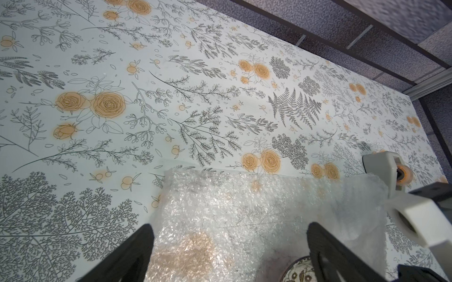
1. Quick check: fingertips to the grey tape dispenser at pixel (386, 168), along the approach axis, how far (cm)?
I'd say 20.6 cm.
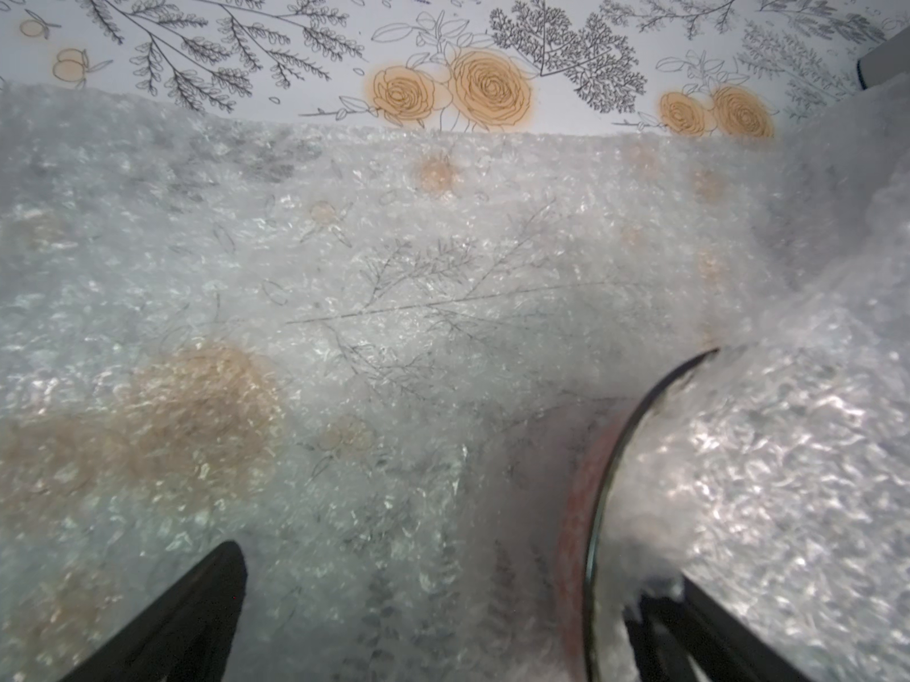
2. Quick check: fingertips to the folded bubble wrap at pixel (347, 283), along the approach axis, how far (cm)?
I'd say 6.8 cm.
